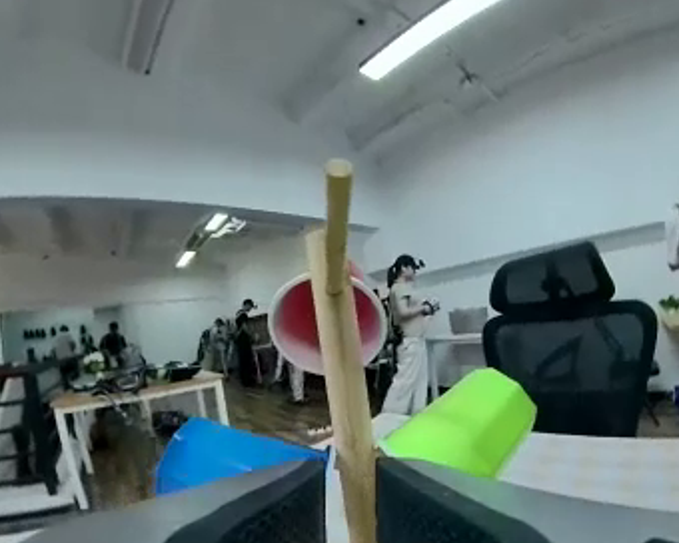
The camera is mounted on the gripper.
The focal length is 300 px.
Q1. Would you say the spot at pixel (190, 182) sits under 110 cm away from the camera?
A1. No

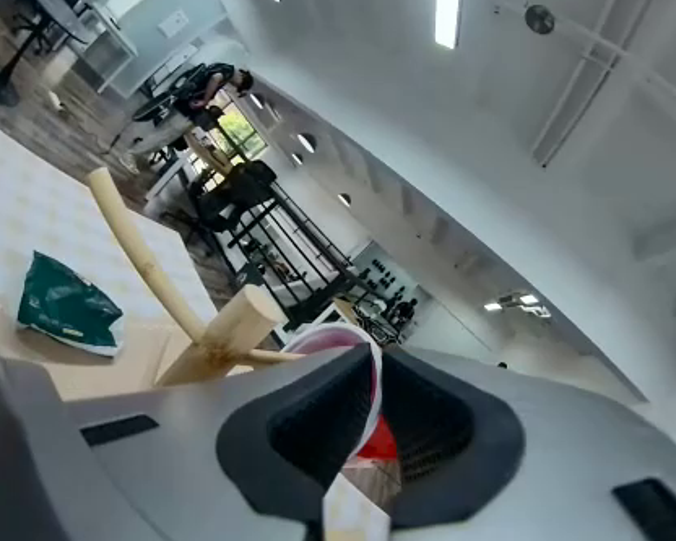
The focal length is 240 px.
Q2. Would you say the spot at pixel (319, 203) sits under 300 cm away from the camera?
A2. No

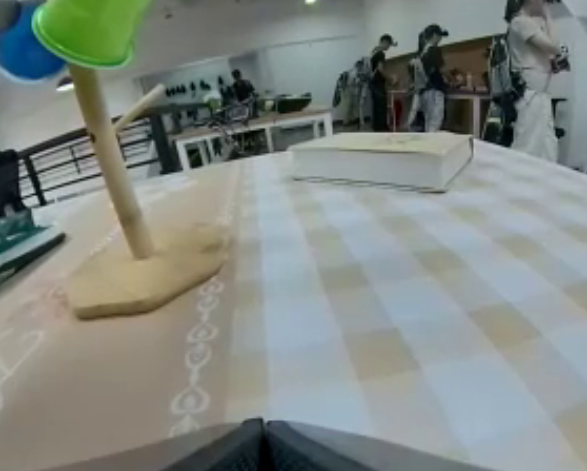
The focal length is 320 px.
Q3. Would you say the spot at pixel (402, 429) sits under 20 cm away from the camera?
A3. Yes

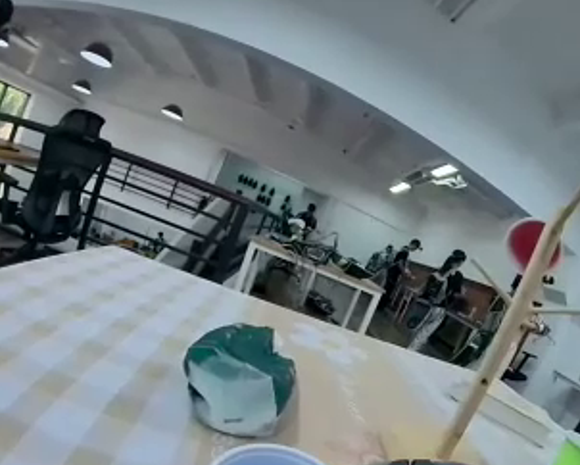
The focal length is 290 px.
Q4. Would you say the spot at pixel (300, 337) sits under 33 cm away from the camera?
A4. No

